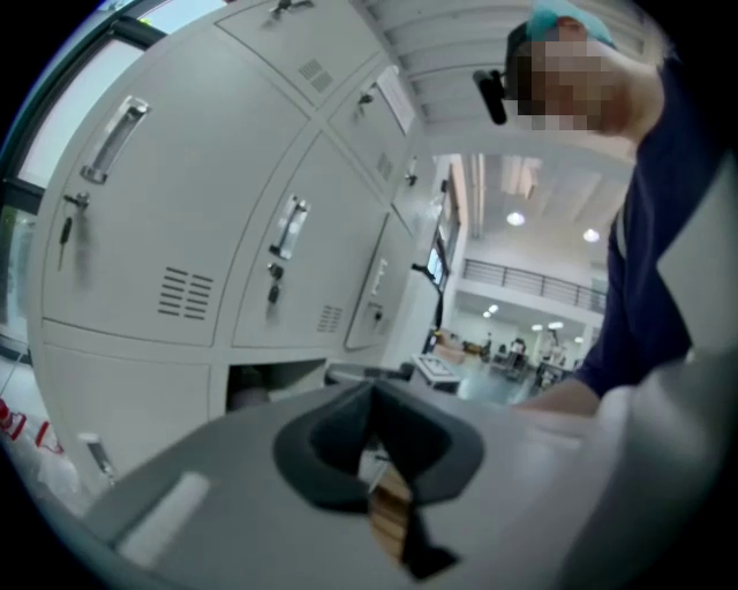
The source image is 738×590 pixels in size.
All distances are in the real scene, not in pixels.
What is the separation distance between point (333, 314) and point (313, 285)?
100 mm

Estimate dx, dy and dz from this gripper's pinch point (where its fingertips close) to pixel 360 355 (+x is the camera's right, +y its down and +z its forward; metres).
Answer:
(-0.038, 0.145, 0.447)

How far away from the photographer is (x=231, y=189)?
6.92 inches

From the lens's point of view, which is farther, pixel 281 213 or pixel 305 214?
pixel 305 214

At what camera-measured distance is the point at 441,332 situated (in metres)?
4.382

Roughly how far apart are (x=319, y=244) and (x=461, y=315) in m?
6.244

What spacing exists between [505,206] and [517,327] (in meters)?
3.874

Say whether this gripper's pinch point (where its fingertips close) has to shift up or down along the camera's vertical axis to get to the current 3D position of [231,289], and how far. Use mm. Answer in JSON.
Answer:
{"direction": "up", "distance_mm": 62}

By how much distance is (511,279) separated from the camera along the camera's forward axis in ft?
15.534

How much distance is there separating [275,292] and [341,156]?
12.08 inches

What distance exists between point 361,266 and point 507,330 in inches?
251.30

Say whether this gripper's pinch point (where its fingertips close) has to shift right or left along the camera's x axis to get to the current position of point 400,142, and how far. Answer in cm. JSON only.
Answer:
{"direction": "right", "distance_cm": 9.4}

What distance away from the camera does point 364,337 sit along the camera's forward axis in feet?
1.719

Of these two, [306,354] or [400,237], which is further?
[400,237]

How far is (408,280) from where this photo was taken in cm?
72.6

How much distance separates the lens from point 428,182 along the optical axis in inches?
26.94

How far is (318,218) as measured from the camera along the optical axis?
1.015 ft

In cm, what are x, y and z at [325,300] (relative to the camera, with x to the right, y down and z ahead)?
(-9.7, 1.0, 37.8)

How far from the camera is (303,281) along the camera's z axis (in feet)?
1.048

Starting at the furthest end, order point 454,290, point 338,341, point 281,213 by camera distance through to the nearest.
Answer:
point 454,290, point 338,341, point 281,213

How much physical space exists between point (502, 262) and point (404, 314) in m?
6.146

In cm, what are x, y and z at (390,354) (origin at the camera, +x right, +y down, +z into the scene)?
(8.9, 24.9, 71.2)

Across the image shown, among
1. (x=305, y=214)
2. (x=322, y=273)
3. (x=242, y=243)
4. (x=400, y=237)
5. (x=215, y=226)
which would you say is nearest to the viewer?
(x=215, y=226)

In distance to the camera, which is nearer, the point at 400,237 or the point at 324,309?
the point at 324,309

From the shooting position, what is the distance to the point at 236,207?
19.1 cm

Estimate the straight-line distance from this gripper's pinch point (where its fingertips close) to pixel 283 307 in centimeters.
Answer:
24.9

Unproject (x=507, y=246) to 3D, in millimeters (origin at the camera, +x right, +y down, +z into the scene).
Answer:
(4735, -1709, 4892)
